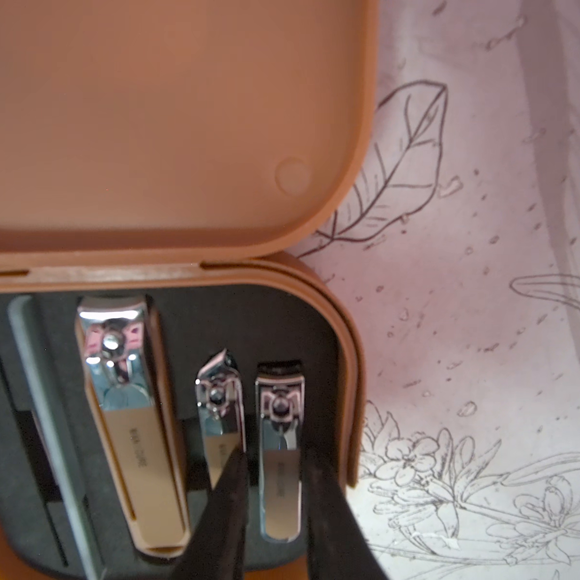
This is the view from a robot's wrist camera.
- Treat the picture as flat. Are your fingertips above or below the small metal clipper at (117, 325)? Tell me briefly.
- In the picture, the fingertips are below the small metal clipper at (117, 325).
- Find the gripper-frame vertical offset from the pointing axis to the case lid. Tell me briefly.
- Should be 3.3 inches up.
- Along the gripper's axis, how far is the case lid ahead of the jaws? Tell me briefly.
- I'd say 0.5 inches.
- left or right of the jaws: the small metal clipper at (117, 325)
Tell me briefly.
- Left.
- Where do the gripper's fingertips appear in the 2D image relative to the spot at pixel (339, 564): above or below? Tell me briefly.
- The gripper's fingertips appear above the spot at pixel (339, 564) in the 2D image.
